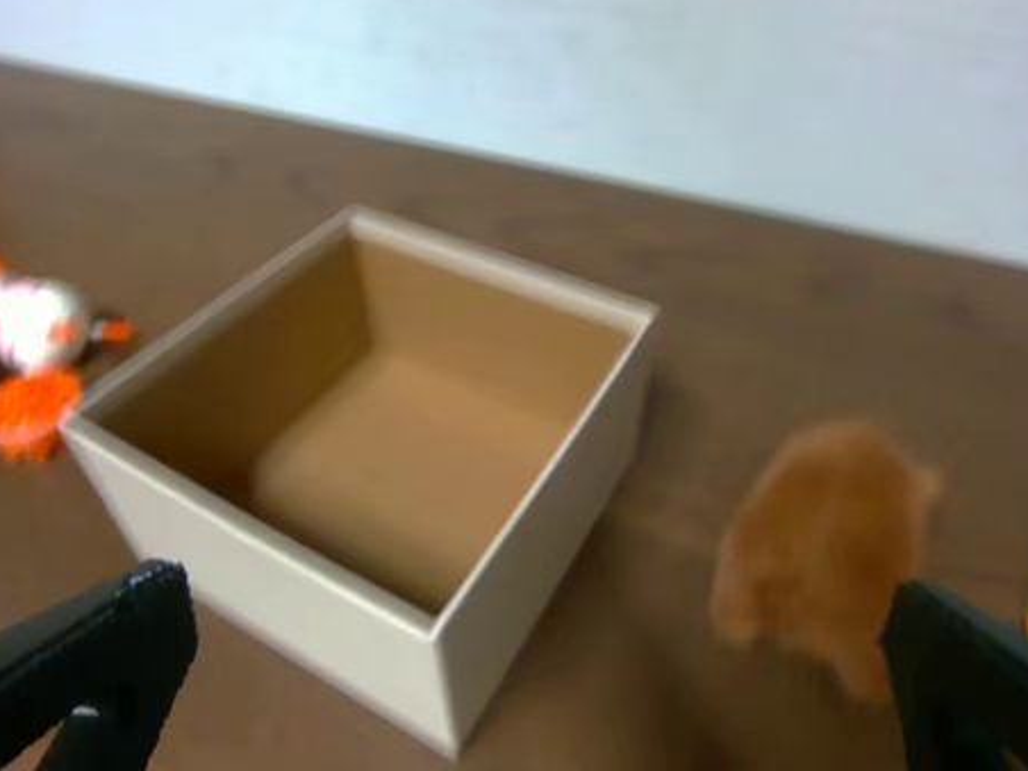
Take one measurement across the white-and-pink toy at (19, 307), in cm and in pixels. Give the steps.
True span: about 5.3 cm
Opposite edges: (0, 360), (31, 277)
Span in the image = sqrt((31 - 0)^2 + (360 - 277)^2) = 89 px
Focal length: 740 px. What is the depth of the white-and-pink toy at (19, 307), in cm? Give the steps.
Distance from the camera = focal length * true span / span in the image = 740 * 5.3 / 89 = 44.1 cm
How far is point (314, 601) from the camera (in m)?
0.263
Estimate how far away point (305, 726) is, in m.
0.306
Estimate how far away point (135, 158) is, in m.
0.659
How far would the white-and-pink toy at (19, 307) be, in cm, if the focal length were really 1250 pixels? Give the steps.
Distance from the camera = focal length * true span / span in the image = 1250 * 5.3 / 89 = 74.4 cm
